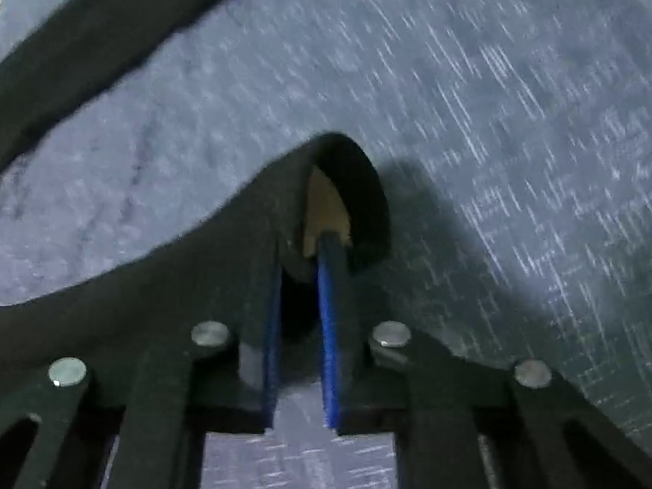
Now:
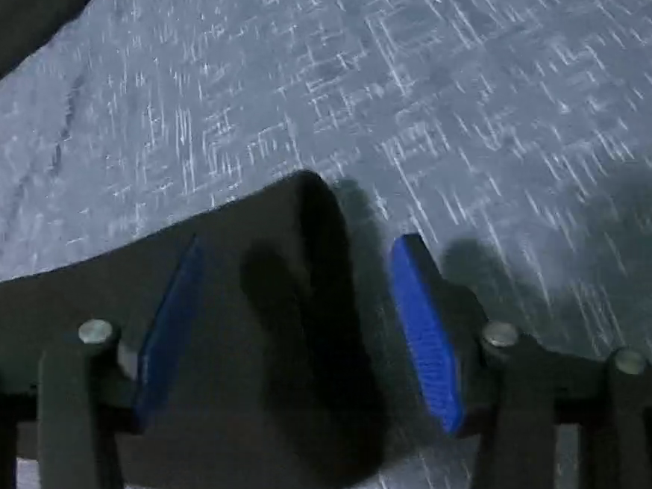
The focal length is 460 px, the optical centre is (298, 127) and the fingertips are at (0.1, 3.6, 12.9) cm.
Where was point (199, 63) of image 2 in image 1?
[279, 124]
